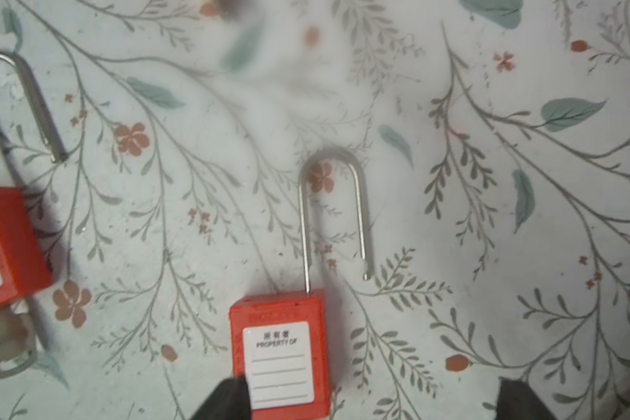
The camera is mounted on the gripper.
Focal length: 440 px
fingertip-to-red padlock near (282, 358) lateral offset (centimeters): left 3.6
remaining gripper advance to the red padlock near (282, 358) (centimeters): 6.3
